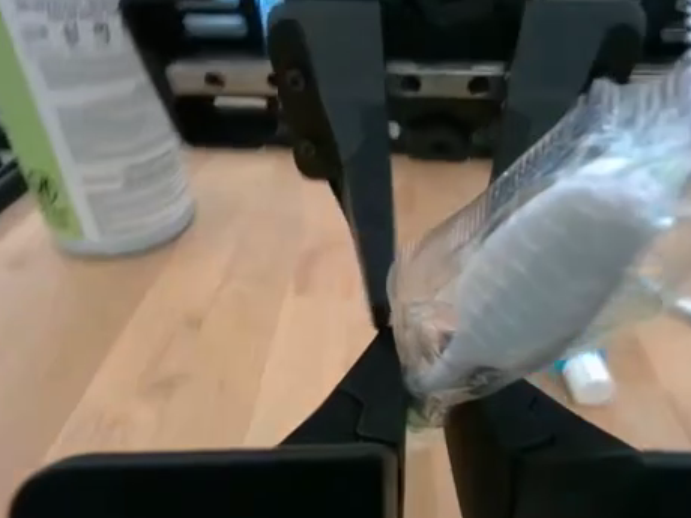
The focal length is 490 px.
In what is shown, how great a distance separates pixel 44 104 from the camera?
0.297 metres

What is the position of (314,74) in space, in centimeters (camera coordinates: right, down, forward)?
(-0.7, -4.5, 11.9)

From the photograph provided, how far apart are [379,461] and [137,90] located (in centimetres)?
33.3

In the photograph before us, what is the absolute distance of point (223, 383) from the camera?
0.275 meters

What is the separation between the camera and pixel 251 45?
148 mm

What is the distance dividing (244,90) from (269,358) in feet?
0.583

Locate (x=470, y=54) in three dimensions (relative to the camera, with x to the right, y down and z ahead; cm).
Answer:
(3.6, -5.8, 13.5)

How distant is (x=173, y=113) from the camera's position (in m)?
0.163

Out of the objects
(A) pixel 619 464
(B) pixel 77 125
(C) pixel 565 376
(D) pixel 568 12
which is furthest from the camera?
(B) pixel 77 125

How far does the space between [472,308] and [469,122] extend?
4.12 inches

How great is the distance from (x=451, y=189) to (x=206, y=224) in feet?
0.722

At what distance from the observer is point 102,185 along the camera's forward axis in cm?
33.3

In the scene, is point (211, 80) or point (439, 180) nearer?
point (211, 80)

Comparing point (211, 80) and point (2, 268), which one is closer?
point (211, 80)

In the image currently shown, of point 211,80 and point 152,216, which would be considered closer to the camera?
point 211,80

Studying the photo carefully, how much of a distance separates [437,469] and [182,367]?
0.153 m

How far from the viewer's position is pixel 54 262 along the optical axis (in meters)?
0.362

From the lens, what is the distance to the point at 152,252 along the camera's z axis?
37.1 cm

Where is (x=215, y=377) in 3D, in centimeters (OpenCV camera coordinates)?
(-7.3, 6.7, 27.8)

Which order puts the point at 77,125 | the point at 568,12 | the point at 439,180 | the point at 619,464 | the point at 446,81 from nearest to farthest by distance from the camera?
the point at 619,464 < the point at 568,12 < the point at 446,81 < the point at 77,125 < the point at 439,180

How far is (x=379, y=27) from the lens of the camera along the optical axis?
116 mm

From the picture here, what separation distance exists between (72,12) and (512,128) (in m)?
0.270

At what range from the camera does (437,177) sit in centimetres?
47.1
